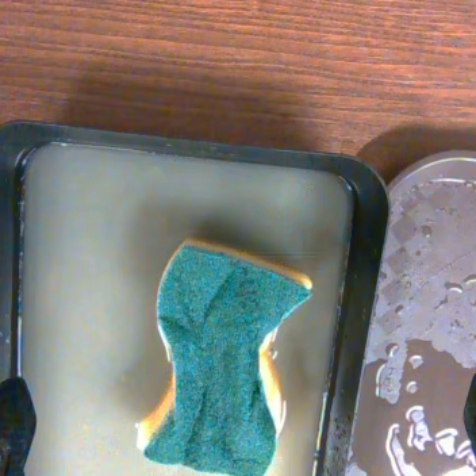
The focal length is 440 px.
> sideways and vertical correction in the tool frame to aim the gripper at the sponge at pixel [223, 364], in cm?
left: 1.4 cm, then down: 7.7 cm
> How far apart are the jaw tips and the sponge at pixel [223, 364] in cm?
approx. 12.6 cm
